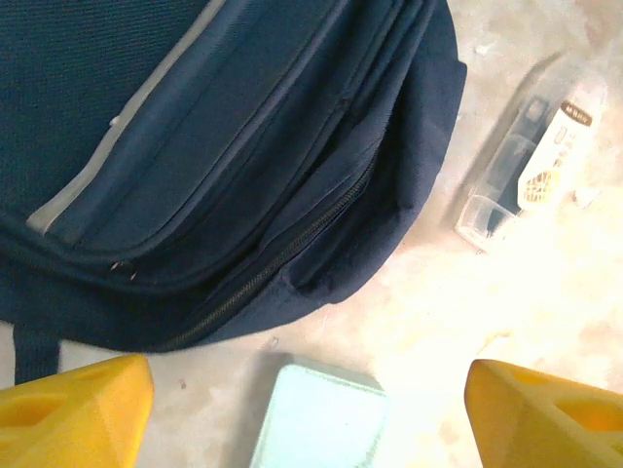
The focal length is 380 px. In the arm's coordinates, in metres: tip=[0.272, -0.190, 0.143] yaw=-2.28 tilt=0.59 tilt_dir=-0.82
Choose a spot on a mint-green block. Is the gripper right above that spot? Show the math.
Mint-green block: pixel (316, 420)
Where the gripper would land: (290, 324)
Offset right in the image ≈ 0.015 m
Offset up in the image ≈ -0.051 m
Image right, in the arm's axes = (cos(yaw), sin(yaw)) = (cos(-2.28), sin(-2.28)) = (-0.651, -0.759)
Image up, in the arm's axes = (-sin(yaw), cos(yaw)) = (0.759, -0.651)
Move = offset right · image right + offset up · image up = 0.015 · (-0.651, -0.759) + (-0.051) · (0.759, -0.651) = (-0.048, 0.022) m
Goal = tip + move = (0.272, -0.190) + (-0.048, 0.022) = (0.224, -0.168) m
Length of the move = √((-0.048)² + 0.022²) = 0.053 m
Lined up (within 0.02 m)? 0.053 ≥ 0.02, so no
